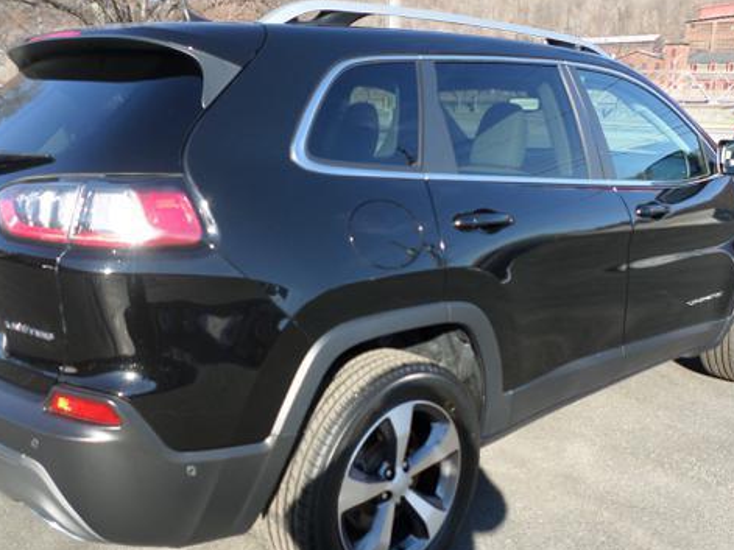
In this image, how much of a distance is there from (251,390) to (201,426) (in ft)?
0.52

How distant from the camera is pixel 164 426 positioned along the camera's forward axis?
199 centimetres

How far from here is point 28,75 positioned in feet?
9.00

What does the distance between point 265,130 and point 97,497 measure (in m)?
1.07

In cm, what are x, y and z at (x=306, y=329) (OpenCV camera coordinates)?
(-17, 15, 217)

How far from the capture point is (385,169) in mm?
2456

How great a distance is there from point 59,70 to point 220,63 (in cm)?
71

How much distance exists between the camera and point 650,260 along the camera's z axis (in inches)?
136

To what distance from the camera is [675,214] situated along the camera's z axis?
3.60 m

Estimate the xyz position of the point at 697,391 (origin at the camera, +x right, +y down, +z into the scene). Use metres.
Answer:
(1.87, 0.66, 4.49)

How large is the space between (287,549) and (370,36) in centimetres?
162

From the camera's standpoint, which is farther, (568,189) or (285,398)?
(568,189)

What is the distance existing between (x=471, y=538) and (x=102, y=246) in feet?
5.85

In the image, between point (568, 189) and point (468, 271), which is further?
point (568, 189)

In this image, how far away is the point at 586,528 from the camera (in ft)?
9.91

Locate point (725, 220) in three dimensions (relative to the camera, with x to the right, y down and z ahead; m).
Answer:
(1.79, -0.27, 3.97)

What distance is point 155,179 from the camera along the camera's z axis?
1.98 metres

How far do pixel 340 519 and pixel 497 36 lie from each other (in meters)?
2.12

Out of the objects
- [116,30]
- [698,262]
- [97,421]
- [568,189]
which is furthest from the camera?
[698,262]

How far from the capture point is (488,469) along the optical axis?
3447mm

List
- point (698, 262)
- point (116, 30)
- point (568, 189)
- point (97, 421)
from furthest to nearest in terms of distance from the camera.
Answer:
point (698, 262), point (568, 189), point (116, 30), point (97, 421)

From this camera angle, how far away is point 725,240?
13.1 feet

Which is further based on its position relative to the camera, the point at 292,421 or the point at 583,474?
the point at 583,474
